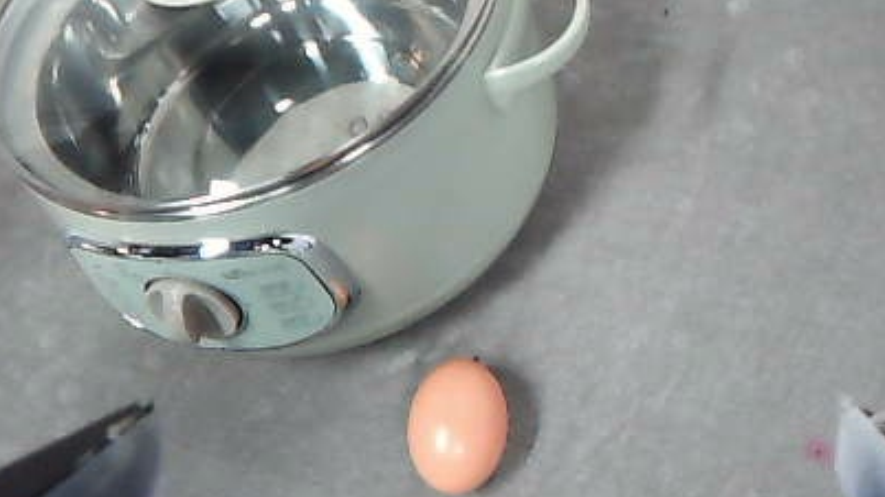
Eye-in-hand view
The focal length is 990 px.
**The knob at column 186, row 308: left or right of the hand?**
left

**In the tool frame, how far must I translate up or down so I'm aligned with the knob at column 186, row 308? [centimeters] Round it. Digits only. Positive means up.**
-10

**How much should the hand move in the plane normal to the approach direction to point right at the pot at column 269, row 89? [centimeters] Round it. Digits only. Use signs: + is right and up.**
(-14, -5)

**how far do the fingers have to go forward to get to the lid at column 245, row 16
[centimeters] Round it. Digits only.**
40

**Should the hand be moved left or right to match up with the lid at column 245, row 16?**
left

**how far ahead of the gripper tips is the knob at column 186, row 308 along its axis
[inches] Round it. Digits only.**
10

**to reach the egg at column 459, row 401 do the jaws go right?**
No.

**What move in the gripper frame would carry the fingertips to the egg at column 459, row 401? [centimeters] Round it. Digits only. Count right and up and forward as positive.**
(-3, -14, 25)

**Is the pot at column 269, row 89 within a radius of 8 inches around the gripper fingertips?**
No.

